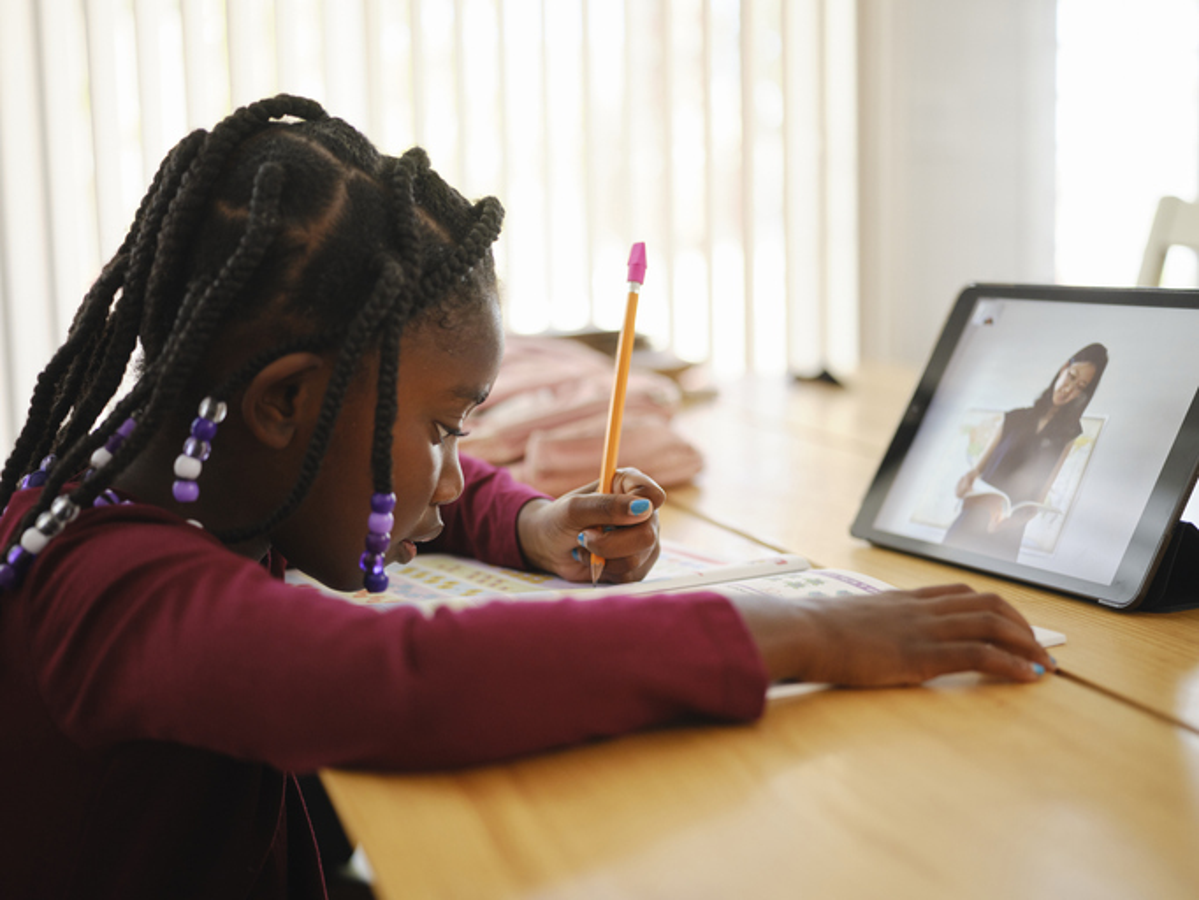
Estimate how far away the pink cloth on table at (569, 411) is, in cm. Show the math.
Opposite edges: (492, 388), (699, 471)
True span: about 27.9 cm
Span in pixels = sqrt((699 - 492)^2 + (471 - 388)^2) = 223 px
Focal length: about 1130 px
Depth = focal length * true span / span in pixels = 1130 * 27.9 / 223 = 141.4 cm
